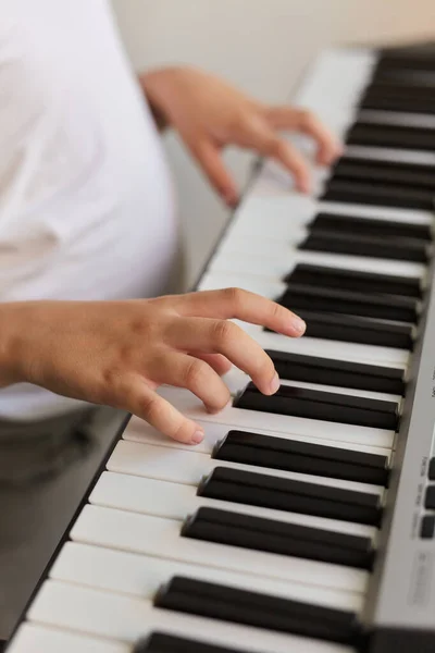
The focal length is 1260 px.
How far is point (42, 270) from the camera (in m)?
0.723
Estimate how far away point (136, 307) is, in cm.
60.1
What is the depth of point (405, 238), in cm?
70.6
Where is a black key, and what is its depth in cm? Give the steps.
Location: (257, 611)
Edges: (159, 591), (359, 630)
Span in pixels = √((359 - 159)² + (630 - 591)²) = 204 px
True span ≈ 8.2 cm
Depth = focal length × true span / span in pixels = 1260 × 8.2 / 204 = 50.6 cm
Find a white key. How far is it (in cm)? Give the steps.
Location: (163, 570)
Edges: (54, 564), (361, 599)
Span in pixels = √((361 - 54)² + (599 - 564)²) = 309 px
True span ≈ 12.8 cm
Depth = focal length × true span / span in pixels = 1260 × 12.8 / 309 = 52.2 cm
